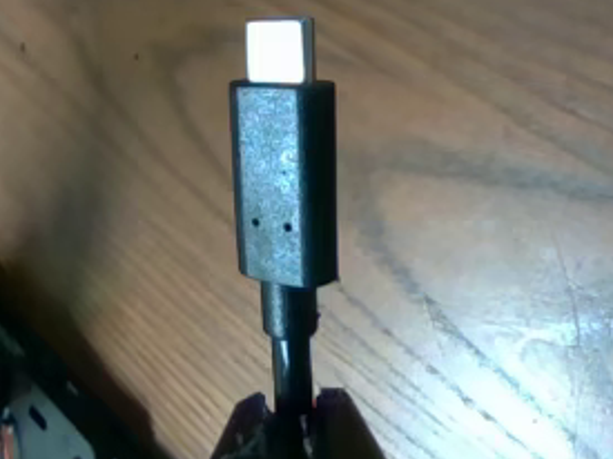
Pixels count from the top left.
Q1. What is the depth value of the spot at column 373, row 157? A rough figure will do. Don't use digits.
A1. twenty-six centimetres

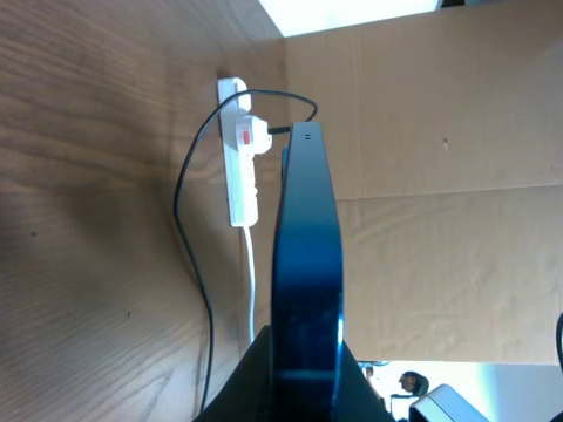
Q2. What is the depth value of the spot at column 445, row 92? A rough figure will do. Don't use digits.
A2. eighty-three centimetres

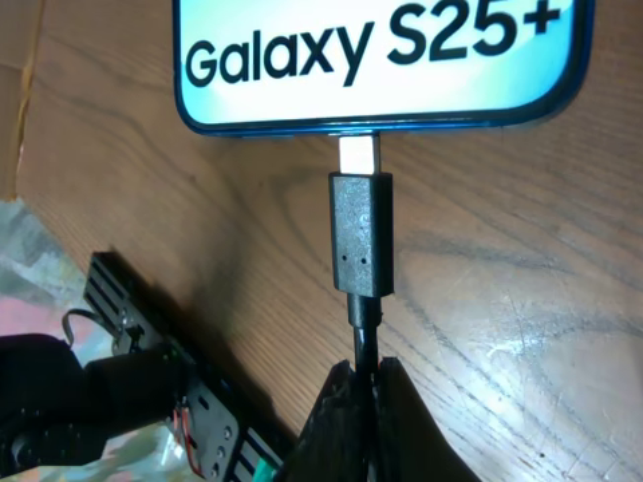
Q3. What is the depth value of the spot at column 413, row 210? A rough figure will do. Don't use digits.
A3. twenty-six centimetres

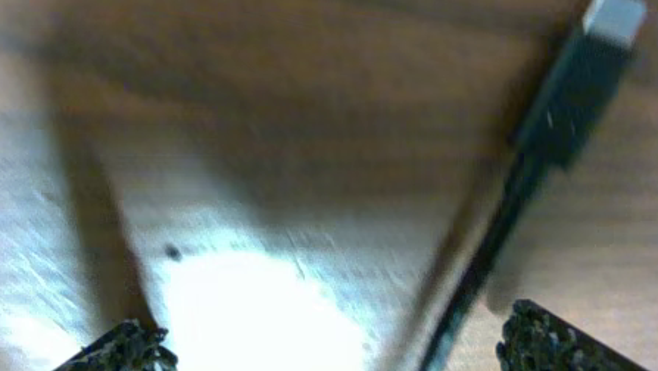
Q4. What is the depth value of the spot at column 193, row 193? A rough figure will do. Don't use digits.
A4. eight centimetres

